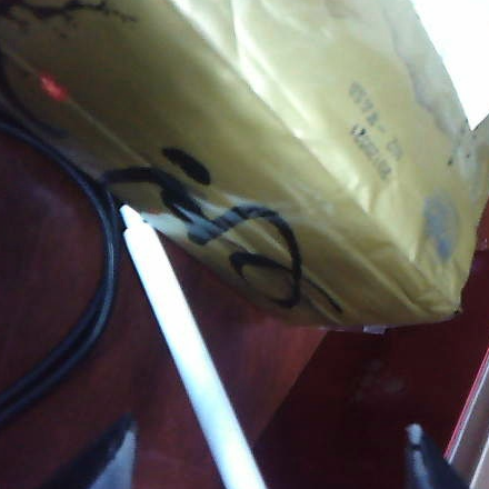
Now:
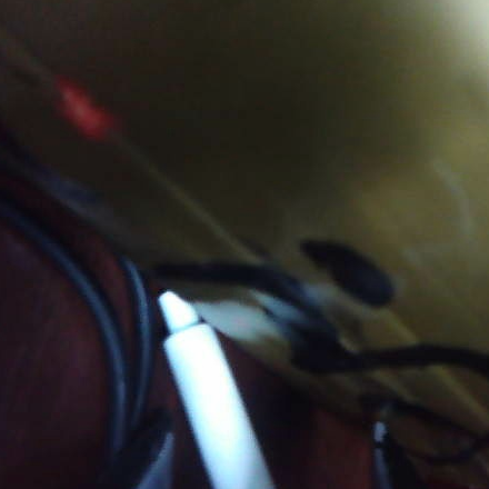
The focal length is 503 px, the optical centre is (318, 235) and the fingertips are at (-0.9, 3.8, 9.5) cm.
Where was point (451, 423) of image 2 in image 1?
[276, 264]
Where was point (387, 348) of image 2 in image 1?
[224, 213]
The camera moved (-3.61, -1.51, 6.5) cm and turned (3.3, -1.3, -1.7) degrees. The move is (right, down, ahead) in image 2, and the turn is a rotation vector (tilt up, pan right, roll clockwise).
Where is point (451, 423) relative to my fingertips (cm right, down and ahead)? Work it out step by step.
Same point in image 1: (276, 264)
Lens distortion: small
Corrected for the turn = (276, 264) rotated by (-3.3, 1.3, 1.7) degrees = (286, 292)
Disparity in x = 286 − 451 = -165 px
Pixels from centre = 286 − 318 = -32 px
Depth = (focal length × move right − pixels from centre × move ahead) ÷ disparity = (503 × (-3.61) − (-32) × 6.5) ÷ (-165) = (-1815.83 − (-208)) ÷ (-165) = -1607.83 ÷ (-165) = 9.7 cm
Right of the camera = (x − centre x) × depth ÷ focal length = (451 − 318) × 9.7 ÷ 503 = 2.6 cm
Down from the camera = (y − centre y) × depth ÷ focal length = (423 − 235) × 9.7 ÷ 503 = 3.6 cm
Offset = (right, down, depth) − fingertips = (2.6, 3.6, 9.7) − (-0.9, 3.8, 9.5) = (3.5, -0.2, 0.2) cm
Would closing now pinch that exact spot? maybe
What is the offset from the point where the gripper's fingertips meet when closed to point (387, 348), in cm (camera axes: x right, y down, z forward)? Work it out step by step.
Same point in image 1: (224, 213)
Lens distortion: small
Corrected for the turn = (224, 213) rotated by (-3.3, 1.3, 1.7) degrees = (236, 239)
Disparity in x = 236 − 387 = -151 px
Pixels from centre = 236 − 318 = -82 px
Depth = (focal length × move right − pixels from centre × move ahead) ÷ disparity = (503 × (-3.61) − (-82) × 6.5) ÷ (-151) = (-1815.83 − (-533)) ÷ (-151) = -1282.83 ÷ (-151) = 8.5 cm
Right of the camera = (x − centre x) × depth ÷ focal length = (387 − 318) × 8.5 ÷ 503 = 1.2 cm
Down from the camera = (y − centre y) × depth ÷ focal length = (348 − 235) × 8.5 ÷ 503 = 1.9 cm
Offset = (right, down, depth) − fingertips = (1.2, 1.9, 8.5) − (-0.9, 3.8, 9.5) = (2.1, -1.9, -1.0) cm
Would closing now pinch that exact spot? no
